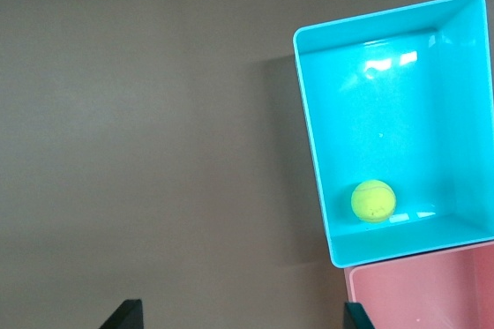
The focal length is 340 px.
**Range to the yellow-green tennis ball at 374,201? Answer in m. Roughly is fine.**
about 0.49 meters

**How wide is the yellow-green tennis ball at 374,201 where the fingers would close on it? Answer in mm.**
about 63 millimeters

